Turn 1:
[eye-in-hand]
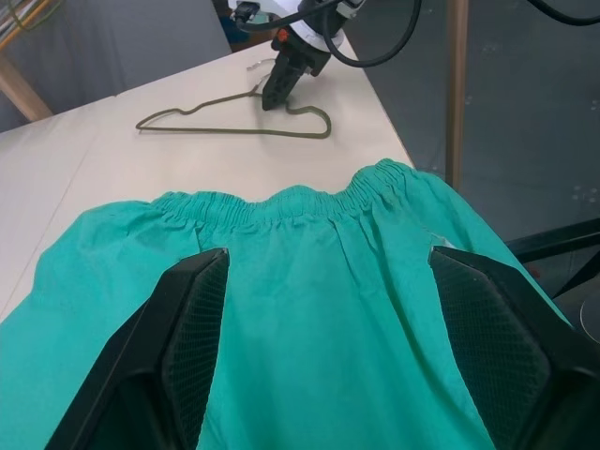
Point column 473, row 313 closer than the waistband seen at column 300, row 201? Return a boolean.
True
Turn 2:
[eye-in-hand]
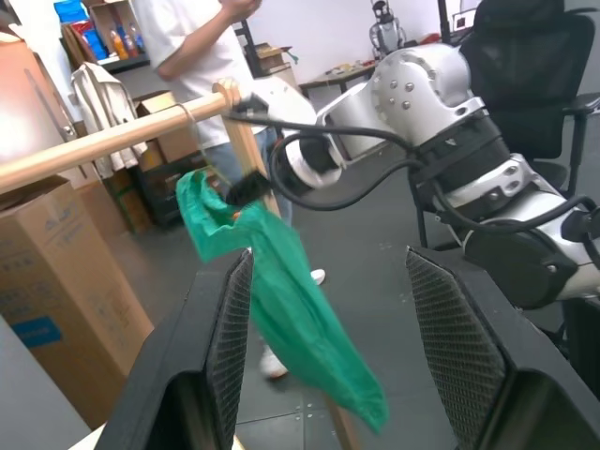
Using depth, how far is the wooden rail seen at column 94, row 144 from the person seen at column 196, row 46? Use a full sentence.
The distance from the wooden rail seen at column 94, row 144 to the person seen at column 196, row 46 is 91.7 centimetres.
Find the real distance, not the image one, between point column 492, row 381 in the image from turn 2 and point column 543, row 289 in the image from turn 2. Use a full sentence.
Point column 492, row 381 in the image from turn 2 and point column 543, row 289 in the image from turn 2 are 22.1 centimetres apart.
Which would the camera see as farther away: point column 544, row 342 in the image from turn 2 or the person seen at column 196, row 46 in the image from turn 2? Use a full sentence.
Between point column 544, row 342 in the image from turn 2 and the person seen at column 196, row 46 in the image from turn 2, the more distant from the lens is the person seen at column 196, row 46 in the image from turn 2.
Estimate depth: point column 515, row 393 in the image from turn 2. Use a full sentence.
From the lens, point column 515, row 393 in the image from turn 2 is about 6.2 centimetres away.
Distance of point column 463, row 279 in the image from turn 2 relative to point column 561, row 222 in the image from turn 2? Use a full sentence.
Point column 561, row 222 in the image from turn 2 and point column 463, row 279 in the image from turn 2 sit about 21.4 centimetres from each other.
